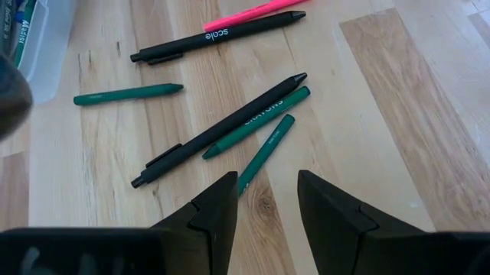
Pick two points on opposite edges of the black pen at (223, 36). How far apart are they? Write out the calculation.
True size: about 14.4 cm
Edge pixels: (133, 60), (305, 15)
Size in pixels = sqrt((305 - 133)^2 + (60 - 15)^2) = 178 px
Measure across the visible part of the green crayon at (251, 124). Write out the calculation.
True size: about 8.8 cm
Edge pixels: (203, 157), (308, 88)
Size in pixels = sqrt((308 - 203)^2 + (157 - 88)^2) = 126 px
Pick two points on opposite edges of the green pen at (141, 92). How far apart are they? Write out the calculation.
True size: about 9.0 cm
Edge pixels: (73, 102), (183, 87)
Size in pixels = sqrt((183 - 73)^2 + (102 - 87)^2) = 111 px
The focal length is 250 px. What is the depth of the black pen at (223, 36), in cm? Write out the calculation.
Distance = focal length * true size / size in pixels = 250 * 14.4 / 178 = 20.2 cm
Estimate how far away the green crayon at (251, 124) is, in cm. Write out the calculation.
Distance = focal length * true size / size in pixels = 250 * 8.8 / 126 = 17.5 cm
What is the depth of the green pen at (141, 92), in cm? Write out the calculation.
Distance = focal length * true size / size in pixels = 250 * 9.0 / 111 = 20.3 cm
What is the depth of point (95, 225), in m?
0.169
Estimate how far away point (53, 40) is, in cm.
19.9
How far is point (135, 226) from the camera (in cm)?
16.6
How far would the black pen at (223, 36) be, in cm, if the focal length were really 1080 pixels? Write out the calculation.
Distance = focal length * true size / size in pixels = 1080 * 14.4 / 178 = 87.4 cm
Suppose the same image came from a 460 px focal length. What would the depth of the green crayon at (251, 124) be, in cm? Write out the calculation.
Distance = focal length * true size / size in pixels = 460 * 8.8 / 126 = 32.1 cm
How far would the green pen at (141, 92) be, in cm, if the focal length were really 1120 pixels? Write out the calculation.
Distance = focal length * true size / size in pixels = 1120 * 9.0 / 111 = 90.8 cm
